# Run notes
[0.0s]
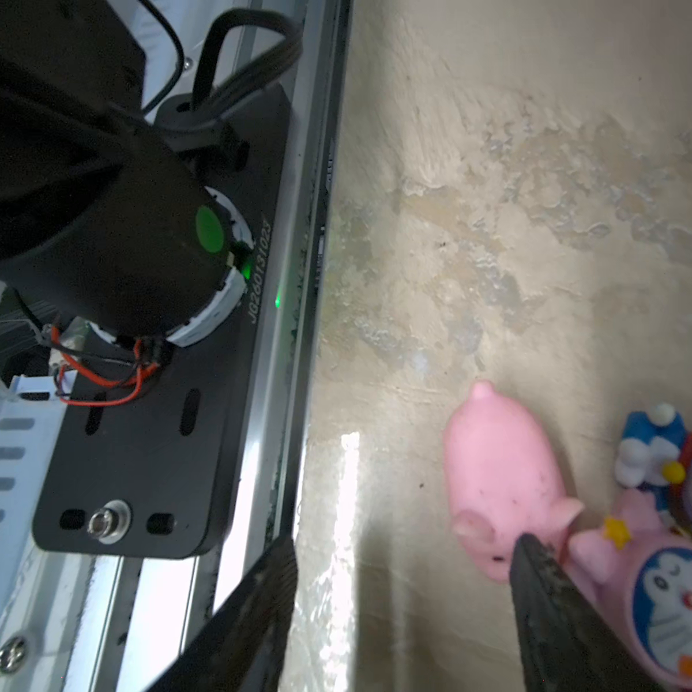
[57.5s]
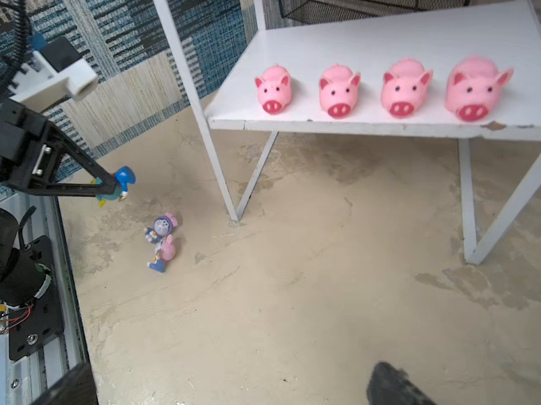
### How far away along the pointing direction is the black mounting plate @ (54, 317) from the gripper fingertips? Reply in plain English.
23.3 cm ahead.

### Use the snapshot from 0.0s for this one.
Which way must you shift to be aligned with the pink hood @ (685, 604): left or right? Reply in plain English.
Easy: right.

